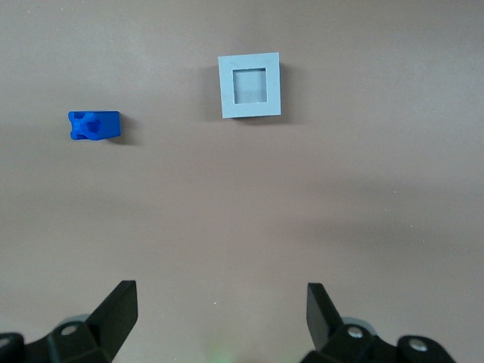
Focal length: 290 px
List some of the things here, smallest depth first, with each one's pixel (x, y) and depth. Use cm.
blue plastic block: [249, 84]; 45.2 cm
blue plastic block: [93, 125]; 49.6 cm

